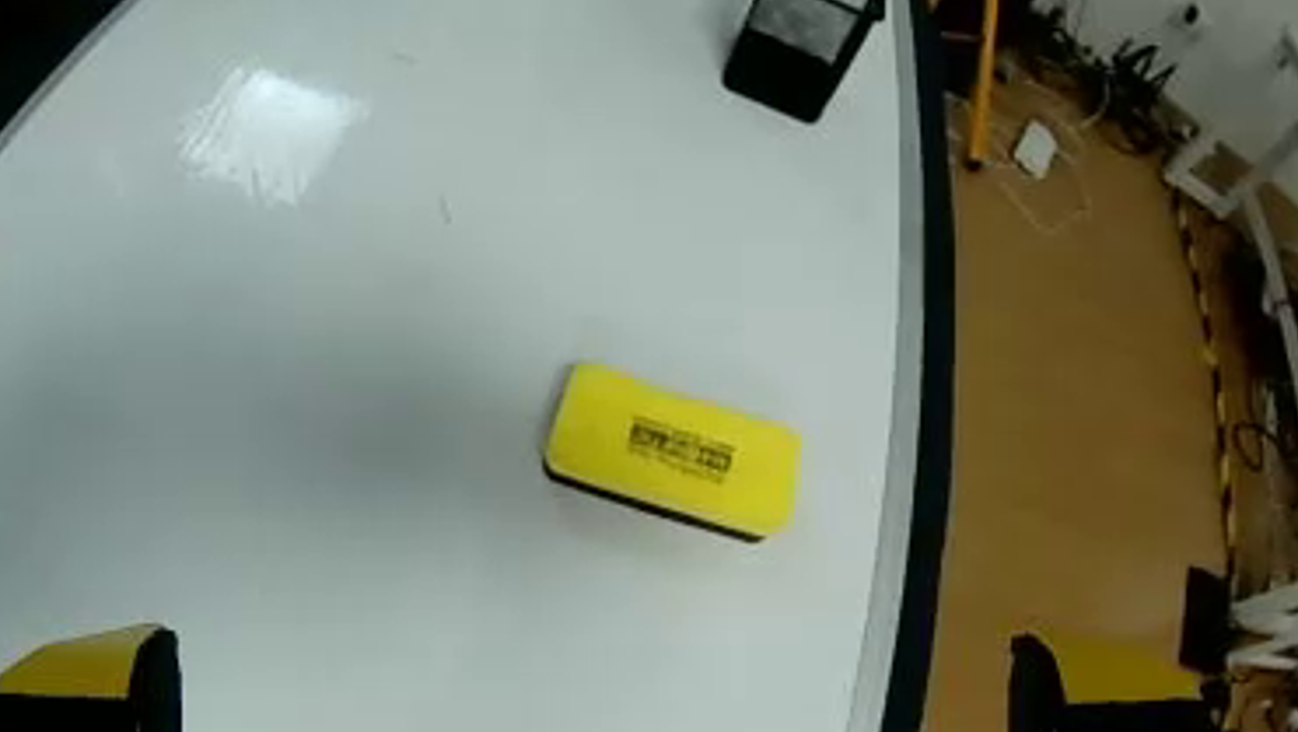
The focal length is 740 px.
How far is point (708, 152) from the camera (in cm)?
43.9
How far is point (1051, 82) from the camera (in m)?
2.06
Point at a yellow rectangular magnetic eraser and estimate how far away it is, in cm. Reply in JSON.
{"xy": [659, 450], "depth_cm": 30.9}
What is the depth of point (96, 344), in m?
0.31
